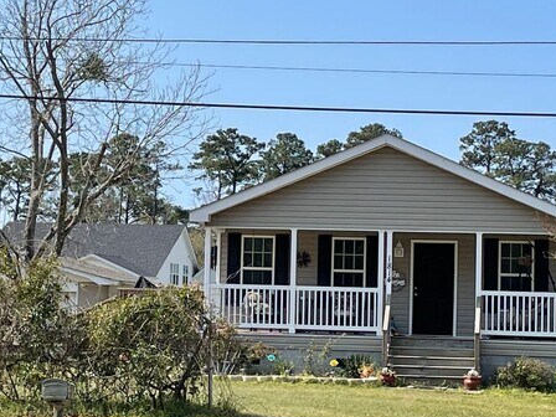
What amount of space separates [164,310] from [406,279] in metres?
10.7

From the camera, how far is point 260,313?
68.6 feet

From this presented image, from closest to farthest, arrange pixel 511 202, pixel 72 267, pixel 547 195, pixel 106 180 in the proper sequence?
pixel 511 202
pixel 106 180
pixel 72 267
pixel 547 195

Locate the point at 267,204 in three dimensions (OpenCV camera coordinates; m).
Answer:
(-0.24, -0.10, 21.41)

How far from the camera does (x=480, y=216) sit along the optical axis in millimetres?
20831

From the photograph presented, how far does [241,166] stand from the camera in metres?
62.0

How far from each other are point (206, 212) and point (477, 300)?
20.4 feet

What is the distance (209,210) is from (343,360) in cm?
451

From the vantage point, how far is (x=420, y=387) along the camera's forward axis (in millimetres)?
18752

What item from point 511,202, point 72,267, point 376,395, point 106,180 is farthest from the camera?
point 72,267

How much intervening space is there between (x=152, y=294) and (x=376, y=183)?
31.2ft

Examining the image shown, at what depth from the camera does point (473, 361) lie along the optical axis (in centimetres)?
1958

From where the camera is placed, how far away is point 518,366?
62.4ft

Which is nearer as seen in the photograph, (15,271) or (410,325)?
(15,271)

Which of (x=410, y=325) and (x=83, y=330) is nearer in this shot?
(x=83, y=330)

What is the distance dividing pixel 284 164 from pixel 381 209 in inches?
1588

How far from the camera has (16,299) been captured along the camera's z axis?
12.7 m

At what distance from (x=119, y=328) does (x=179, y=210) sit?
52.5 metres

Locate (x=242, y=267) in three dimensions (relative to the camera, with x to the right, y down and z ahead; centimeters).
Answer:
(-84, 140, 2235)

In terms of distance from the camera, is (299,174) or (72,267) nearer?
(299,174)

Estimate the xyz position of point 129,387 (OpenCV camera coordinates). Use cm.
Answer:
(-196, 237, 1238)

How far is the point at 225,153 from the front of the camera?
6196 centimetres

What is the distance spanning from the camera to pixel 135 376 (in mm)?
12264
